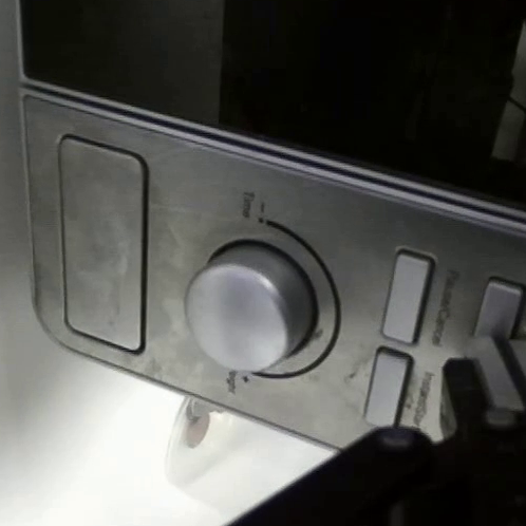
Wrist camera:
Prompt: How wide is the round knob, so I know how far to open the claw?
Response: 3.2 centimeters

